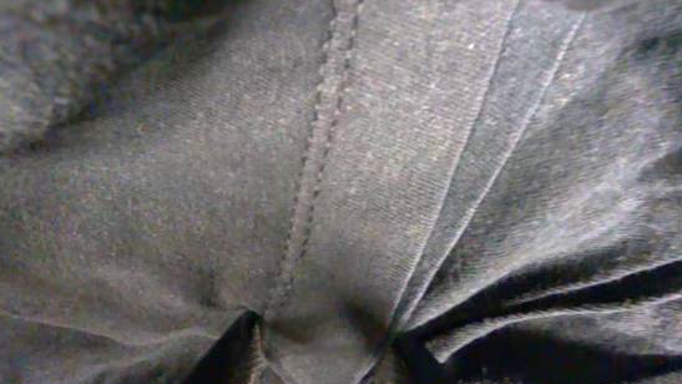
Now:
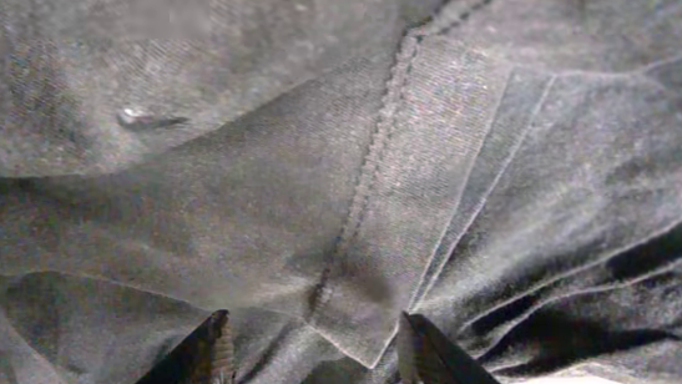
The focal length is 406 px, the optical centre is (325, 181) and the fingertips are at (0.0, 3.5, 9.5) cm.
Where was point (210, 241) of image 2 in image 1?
[118, 268]
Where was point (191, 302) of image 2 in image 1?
[112, 336]
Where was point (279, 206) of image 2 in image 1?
[199, 222]
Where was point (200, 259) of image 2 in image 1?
[112, 290]
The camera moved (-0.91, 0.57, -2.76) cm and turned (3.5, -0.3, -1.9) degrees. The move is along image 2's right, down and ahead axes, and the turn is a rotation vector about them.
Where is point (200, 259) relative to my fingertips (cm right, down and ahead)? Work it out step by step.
Match in image 1: (112, 290)
Lens distortion: small
With the camera's turn undone = (112, 290) rotated by (-3.5, 0.3, 1.9) degrees = (107, 309)
Parallax in x = 107 - 200 = -93 px
Pixels from centre = 107 - 325 = -218 px
Depth = (focal length * move right - pixels from centre * move ahead) / parallax = (406 * (-0.91) - (-218) * (-2.76)) / (-93) = (-369.46 - 601.68) / (-93) = -971.14 / (-93) = 10.4 cm
Right of the camera = (x - centre x) * depth / focal length = (200 - 325) * 10.4 / 406 = -3.2 cm
Down from the camera = (y - centre y) * depth / focal length = (259 - 181) * 10.4 / 406 = 2.0 cm
From the fingertips = (right, down, depth) - fingertips = (-3.2, 2.0, 10.4) - (0.0, 3.5, 9.5) = (-3.2, -1.5, 0.9) cm
Between the fingers? maybe
